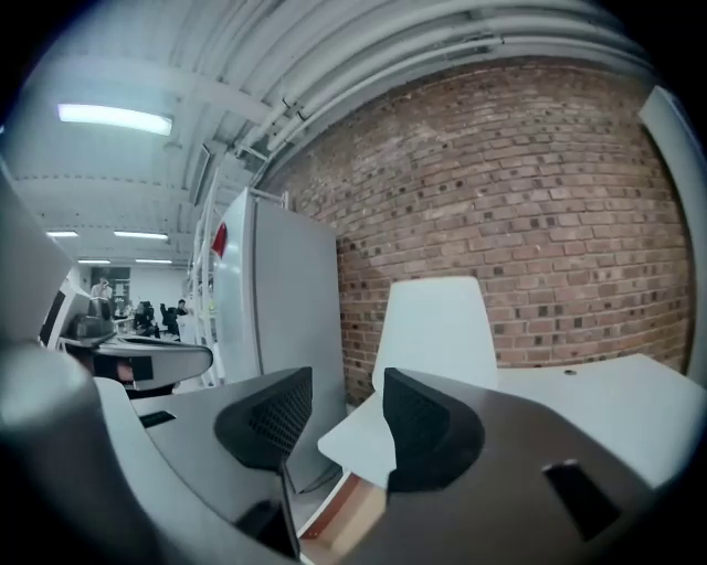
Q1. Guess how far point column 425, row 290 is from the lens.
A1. Maybe 20.7 centimetres.

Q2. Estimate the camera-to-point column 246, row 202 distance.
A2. Roughly 53.8 centimetres.

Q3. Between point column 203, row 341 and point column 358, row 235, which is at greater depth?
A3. Point column 203, row 341 sits farther back.

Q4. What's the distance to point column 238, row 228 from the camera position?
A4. About 55.2 centimetres.

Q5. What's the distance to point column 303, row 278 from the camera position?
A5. Estimated at 75.5 centimetres.

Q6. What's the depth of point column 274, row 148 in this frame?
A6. Roughly 121.5 centimetres from the viewpoint.

